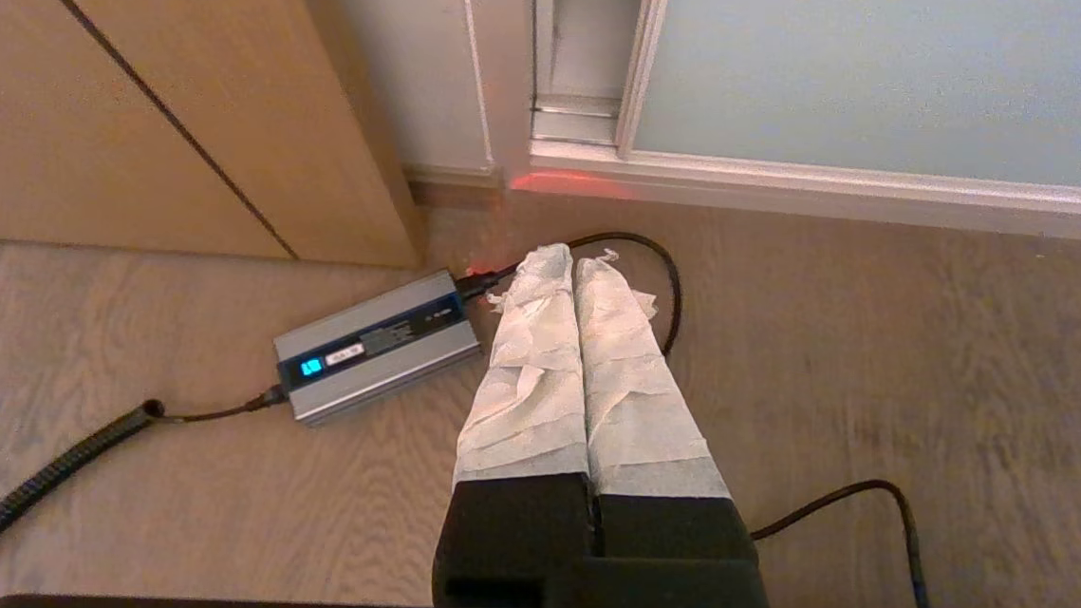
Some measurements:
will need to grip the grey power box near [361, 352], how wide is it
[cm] 10.8
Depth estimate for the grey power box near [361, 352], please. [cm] 70.3
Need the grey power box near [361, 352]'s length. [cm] 21.9
